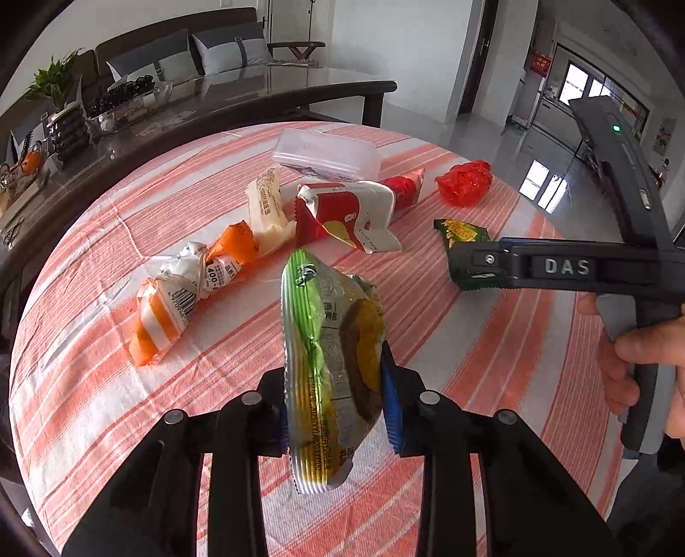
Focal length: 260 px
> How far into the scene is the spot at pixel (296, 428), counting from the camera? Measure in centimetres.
It's about 7.5 cm away.
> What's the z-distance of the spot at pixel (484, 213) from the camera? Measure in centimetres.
25.4 cm from the camera.
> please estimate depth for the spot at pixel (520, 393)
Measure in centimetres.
That's 13.5 cm.
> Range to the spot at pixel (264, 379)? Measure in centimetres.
Around 8.9 cm.
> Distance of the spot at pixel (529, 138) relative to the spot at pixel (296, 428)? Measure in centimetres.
My estimate is 428.7 cm.
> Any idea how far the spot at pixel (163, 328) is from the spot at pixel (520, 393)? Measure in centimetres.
Roughly 22.0 cm in a straight line.
